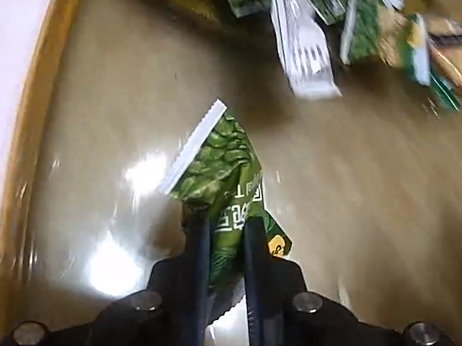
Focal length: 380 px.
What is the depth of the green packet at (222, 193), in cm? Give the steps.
Actual span ≈ 3.1 cm
Endpoints: (183, 214), (261, 173)
Apparent span = √((261 - 183)² + (214 - 173)²) = 88 px
Distance from the camera = focal length · actual span / apparent span = 380 · 3.1 / 88 = 13.4 cm
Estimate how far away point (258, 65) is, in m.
0.245
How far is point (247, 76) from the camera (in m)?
0.238
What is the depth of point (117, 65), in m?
0.215
